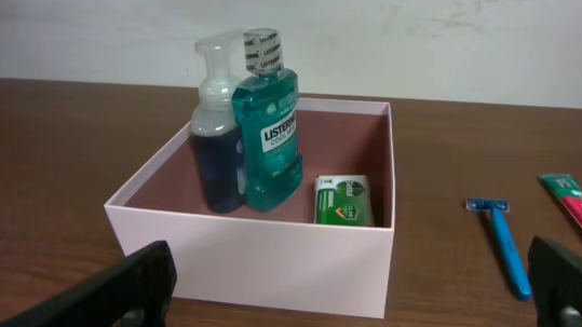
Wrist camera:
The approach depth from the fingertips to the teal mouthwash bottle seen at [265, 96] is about 21.6 centimetres.
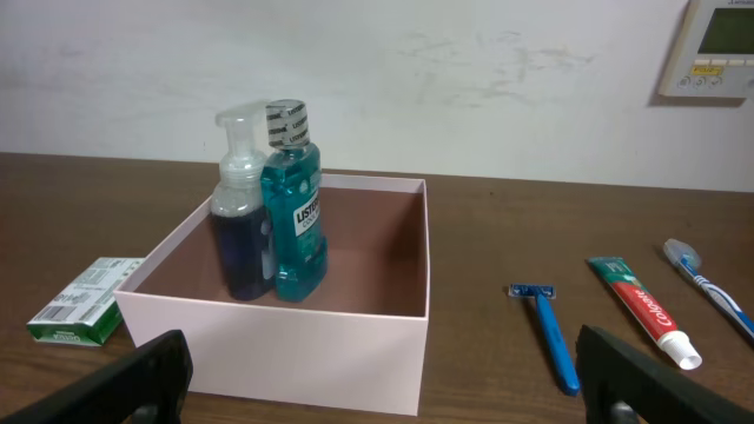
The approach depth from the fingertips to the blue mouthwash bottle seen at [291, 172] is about 21.3 centimetres.
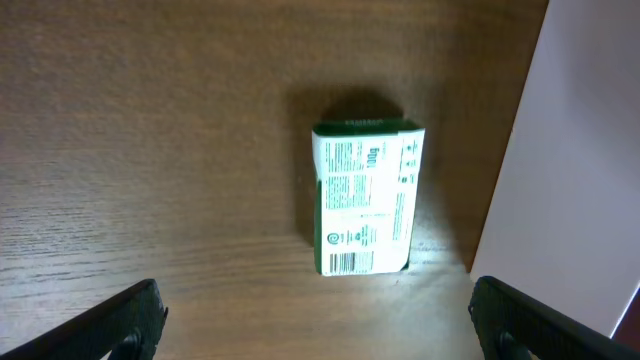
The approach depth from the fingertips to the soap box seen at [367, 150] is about 8.1 centimetres.
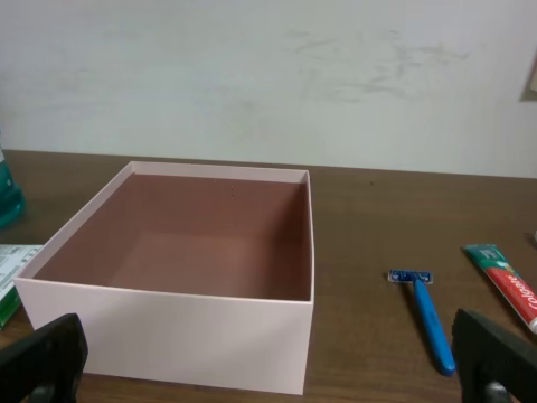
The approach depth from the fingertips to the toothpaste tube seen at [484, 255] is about 26.1 centimetres.
